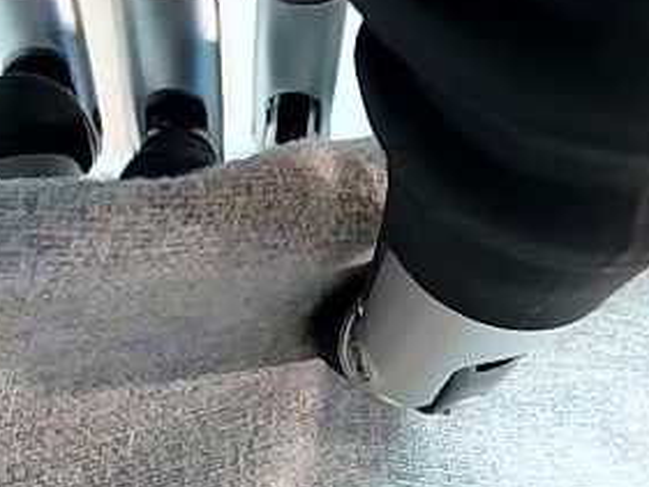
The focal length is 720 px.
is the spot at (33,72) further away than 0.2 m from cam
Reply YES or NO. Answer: NO.
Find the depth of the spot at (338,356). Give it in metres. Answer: 0.112 m.
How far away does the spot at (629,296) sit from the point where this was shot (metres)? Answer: 0.146 m.
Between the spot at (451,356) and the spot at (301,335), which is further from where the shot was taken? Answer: The spot at (301,335).
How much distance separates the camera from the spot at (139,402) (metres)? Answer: 0.104 m.
